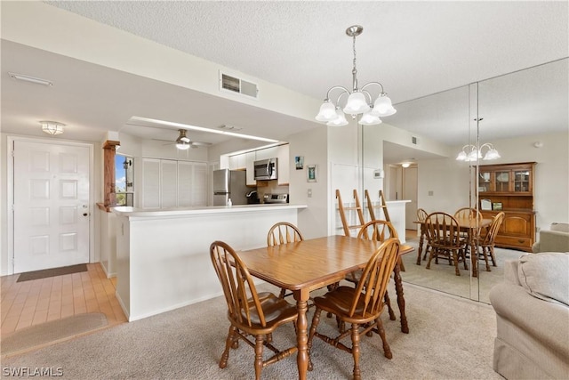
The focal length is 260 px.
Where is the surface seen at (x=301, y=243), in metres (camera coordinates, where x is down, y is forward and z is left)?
(0.51, 2.48, -0.17)

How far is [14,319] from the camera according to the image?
2.46 meters

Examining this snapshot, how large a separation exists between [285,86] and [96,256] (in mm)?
4198

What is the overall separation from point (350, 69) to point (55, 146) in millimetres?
4554

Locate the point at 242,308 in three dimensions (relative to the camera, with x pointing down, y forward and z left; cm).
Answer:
(79, 174, 28)

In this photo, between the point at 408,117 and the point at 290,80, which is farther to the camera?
the point at 408,117

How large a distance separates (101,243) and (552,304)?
529 centimetres

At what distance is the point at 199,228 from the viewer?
9.48 ft

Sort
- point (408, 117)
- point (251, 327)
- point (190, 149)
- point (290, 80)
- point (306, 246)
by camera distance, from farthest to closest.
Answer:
point (190, 149) → point (408, 117) → point (290, 80) → point (306, 246) → point (251, 327)

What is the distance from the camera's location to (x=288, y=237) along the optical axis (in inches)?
104

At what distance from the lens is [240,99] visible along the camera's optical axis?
262cm

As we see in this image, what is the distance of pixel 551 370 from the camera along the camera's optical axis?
1335 mm

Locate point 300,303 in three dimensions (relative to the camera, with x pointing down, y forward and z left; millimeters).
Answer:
(638, 1471, -93)

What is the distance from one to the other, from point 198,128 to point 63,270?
295cm

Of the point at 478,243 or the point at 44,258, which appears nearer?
the point at 478,243

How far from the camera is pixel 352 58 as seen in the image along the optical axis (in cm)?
236

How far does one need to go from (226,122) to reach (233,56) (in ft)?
3.57

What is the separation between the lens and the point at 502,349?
1674 mm

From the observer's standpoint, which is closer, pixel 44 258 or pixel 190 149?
pixel 44 258

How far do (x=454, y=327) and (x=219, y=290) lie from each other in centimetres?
238

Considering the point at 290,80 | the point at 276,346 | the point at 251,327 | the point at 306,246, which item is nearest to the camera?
the point at 251,327

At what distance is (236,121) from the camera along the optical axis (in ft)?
10.7

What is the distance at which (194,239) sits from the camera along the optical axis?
2855 mm
